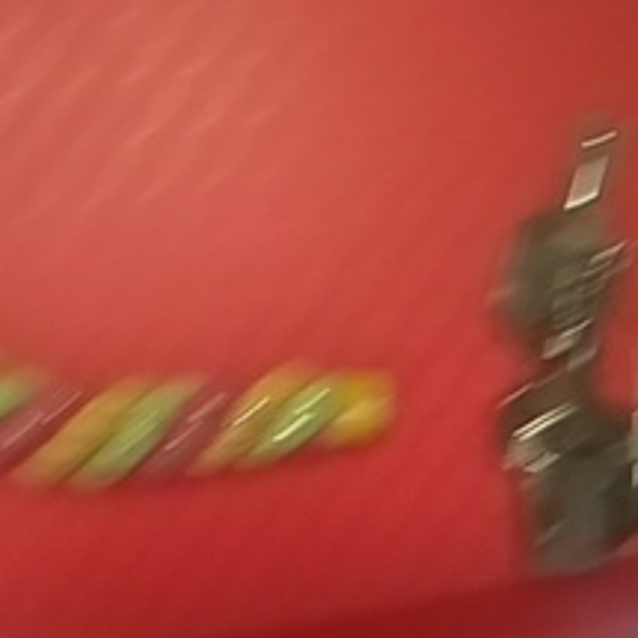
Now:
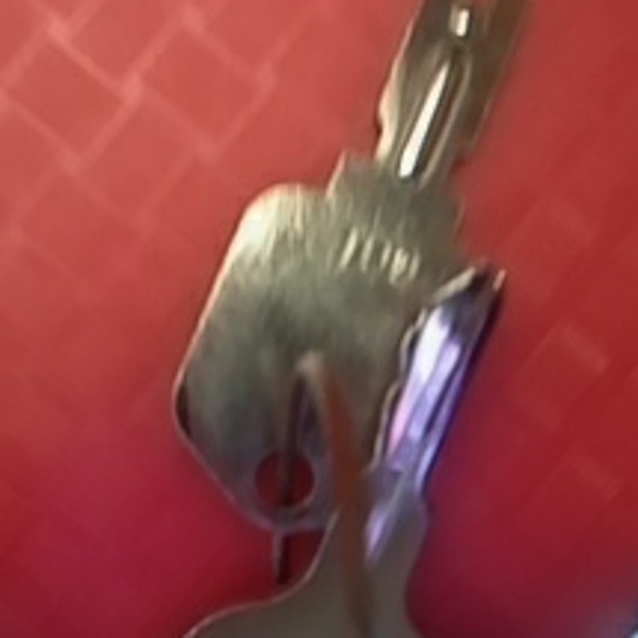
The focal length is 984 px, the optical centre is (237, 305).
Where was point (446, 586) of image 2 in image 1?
[600, 377]
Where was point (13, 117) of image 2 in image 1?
[407, 188]
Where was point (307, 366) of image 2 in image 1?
[542, 284]
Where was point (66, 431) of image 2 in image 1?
[437, 321]
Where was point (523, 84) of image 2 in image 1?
[616, 163]
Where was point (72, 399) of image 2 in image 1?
[439, 307]
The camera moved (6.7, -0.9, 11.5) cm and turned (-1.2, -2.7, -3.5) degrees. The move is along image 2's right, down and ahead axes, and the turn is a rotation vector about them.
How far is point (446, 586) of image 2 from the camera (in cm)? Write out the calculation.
In image 1: (600, 377)
Lens distortion: small
With the camera's turn undone = (600, 377) rotated by (1.2, 2.7, 3.5) degrees = (648, 381)
Disparity in y = 381 - 586 = -205 px
Pixels from centre = 381 - 305 = 76 px
Depth = (focal length * move down - pixels from centre * move ahead) / disparity = (984 * (-0.9) - 76 * 11.5) / (-205) = (-885.6 - 874) / (-205) = -1759.6 / (-205) = 8.6 cm
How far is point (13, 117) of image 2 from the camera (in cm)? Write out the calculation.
In image 1: (407, 188)
Lens distortion: small
With the camera's turn undone = (407, 188) rotated by (1.2, 2.7, 3.5) degrees = (463, 178)
Disparity in x = 463 - 13 = 450 px
Pixels from centre = 463 - 237 = 226 px
Depth = (focal length * move right - pixels from centre * move ahead) / disparity = (984 * 6.7 - 226 * 11.5) / 450 = (6592.8 - 2599) / 450 = 3993.8 / 450 = 8.9 cm
